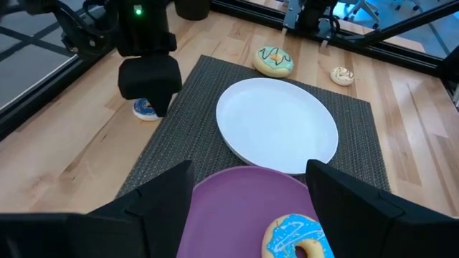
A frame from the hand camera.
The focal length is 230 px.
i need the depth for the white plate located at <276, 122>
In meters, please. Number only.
0.385
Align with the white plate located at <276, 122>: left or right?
right
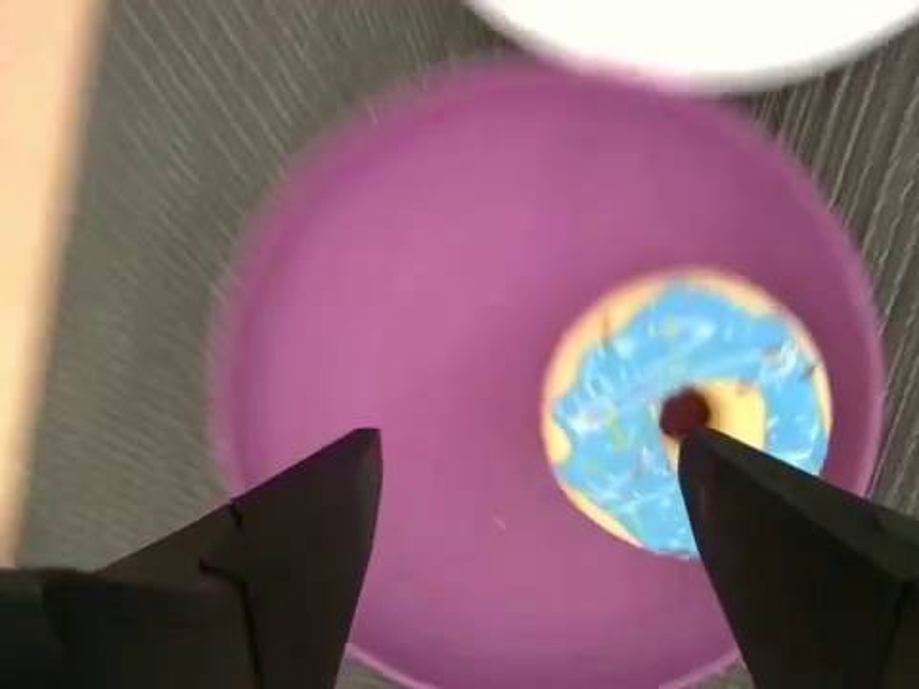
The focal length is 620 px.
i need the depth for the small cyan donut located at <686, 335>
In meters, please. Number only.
0.170
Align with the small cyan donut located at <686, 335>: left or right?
right
